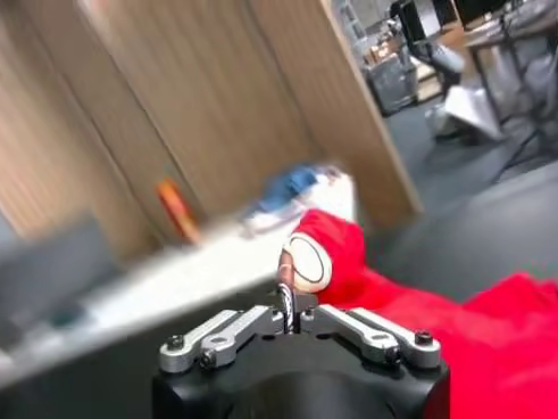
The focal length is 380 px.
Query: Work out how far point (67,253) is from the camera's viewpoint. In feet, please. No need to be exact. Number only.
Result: 4
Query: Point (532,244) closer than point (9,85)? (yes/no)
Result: yes
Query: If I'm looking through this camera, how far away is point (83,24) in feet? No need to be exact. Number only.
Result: 4
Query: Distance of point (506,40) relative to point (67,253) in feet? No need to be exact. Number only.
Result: 7
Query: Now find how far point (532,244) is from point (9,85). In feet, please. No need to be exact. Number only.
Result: 6
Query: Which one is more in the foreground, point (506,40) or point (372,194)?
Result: point (372,194)
